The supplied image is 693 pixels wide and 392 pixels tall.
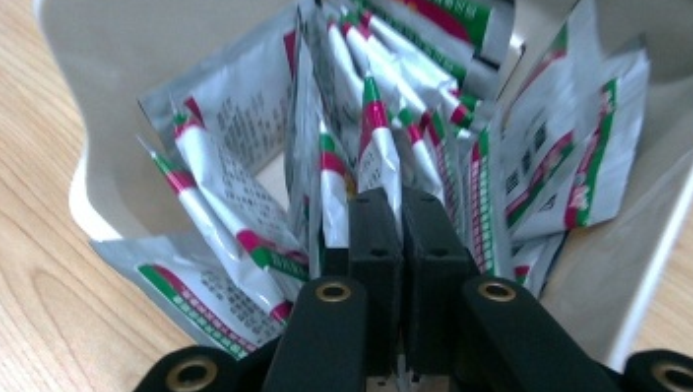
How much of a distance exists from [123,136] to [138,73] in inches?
0.82

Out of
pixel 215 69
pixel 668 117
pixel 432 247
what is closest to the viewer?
pixel 432 247

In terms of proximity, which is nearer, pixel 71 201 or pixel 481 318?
pixel 481 318

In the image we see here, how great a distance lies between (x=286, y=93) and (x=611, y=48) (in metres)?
0.118

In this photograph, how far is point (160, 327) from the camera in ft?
0.544

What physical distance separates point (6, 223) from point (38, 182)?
0.86 inches

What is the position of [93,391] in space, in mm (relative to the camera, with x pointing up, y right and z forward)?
(-70, -91, 151)

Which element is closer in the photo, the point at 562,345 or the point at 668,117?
the point at 562,345

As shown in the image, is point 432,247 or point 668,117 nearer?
point 432,247

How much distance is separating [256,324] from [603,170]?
10.7 cm

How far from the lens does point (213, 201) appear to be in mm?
121

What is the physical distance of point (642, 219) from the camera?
94 mm

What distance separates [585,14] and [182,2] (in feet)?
0.403

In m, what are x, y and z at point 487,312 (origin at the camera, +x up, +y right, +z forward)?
(-0.018, 0.022, 0.066)

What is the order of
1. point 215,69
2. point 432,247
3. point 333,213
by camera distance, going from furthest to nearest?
point 215,69 > point 333,213 > point 432,247

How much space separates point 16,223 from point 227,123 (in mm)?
104

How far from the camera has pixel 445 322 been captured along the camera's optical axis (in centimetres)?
8.0

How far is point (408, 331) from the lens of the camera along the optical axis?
0.083 m

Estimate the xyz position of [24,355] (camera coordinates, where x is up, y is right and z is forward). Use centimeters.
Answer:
(-5.9, -11.8, 15.4)

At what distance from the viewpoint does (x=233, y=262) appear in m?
0.116

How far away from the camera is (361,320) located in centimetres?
6.6

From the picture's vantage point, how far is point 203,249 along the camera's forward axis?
0.132 metres

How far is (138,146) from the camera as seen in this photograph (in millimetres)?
140
